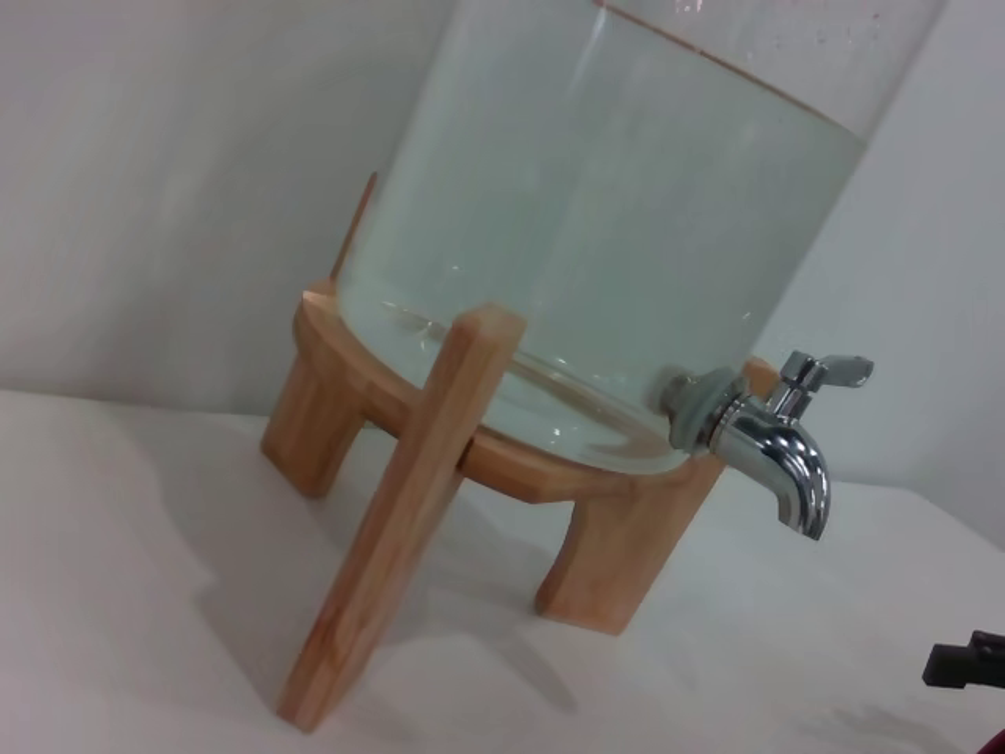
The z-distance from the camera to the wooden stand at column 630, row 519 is 369 mm.
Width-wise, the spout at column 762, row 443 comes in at 20 mm.
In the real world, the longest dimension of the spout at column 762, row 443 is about 42 mm.
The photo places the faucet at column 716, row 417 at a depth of 300 mm.
